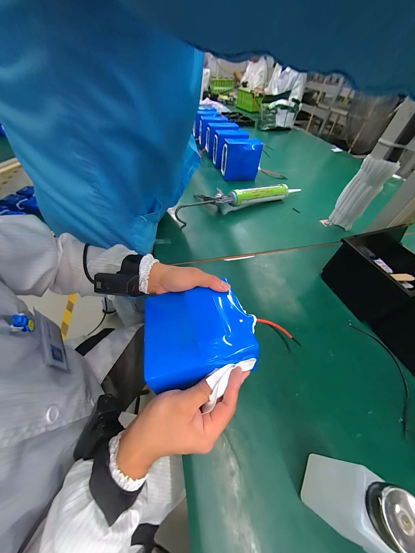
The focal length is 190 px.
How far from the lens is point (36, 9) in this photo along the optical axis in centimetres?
15.0

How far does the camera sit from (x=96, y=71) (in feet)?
0.611

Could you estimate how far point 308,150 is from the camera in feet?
3.765

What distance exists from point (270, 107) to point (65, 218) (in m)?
1.479

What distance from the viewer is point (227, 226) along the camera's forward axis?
0.604m

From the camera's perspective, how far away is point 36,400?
8.93 inches

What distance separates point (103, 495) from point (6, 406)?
0.132 metres

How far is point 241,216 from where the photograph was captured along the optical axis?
2.133 ft

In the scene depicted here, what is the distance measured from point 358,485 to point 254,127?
5.950ft

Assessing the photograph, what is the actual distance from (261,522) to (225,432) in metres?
0.091

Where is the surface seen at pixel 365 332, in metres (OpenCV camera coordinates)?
(0.324, 0.113, 0.386)

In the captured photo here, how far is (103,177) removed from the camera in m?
0.288

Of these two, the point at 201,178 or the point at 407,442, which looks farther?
the point at 201,178

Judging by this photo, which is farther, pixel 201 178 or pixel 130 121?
pixel 201 178

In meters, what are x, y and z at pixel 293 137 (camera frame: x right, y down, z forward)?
(0.595, -0.962, 1.310)

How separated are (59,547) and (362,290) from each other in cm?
56.9

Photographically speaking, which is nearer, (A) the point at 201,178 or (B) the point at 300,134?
(A) the point at 201,178

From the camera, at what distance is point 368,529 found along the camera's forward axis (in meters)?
0.162

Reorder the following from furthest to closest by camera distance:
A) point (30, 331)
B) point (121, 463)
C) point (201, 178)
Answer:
point (201, 178)
point (30, 331)
point (121, 463)

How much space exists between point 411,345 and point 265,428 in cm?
30.9

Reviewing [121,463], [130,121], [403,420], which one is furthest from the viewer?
[403,420]

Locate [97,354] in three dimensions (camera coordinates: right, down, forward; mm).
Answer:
(-272, 192, 467)

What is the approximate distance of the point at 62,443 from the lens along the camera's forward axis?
233 millimetres
